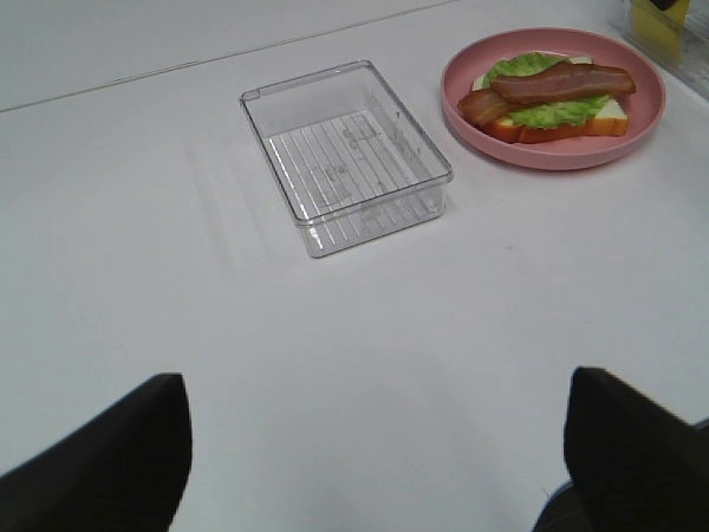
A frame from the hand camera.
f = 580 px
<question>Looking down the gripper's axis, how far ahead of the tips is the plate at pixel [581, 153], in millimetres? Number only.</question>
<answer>396</answer>
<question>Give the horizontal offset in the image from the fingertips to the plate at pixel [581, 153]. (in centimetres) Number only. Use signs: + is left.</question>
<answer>-18.2</answer>
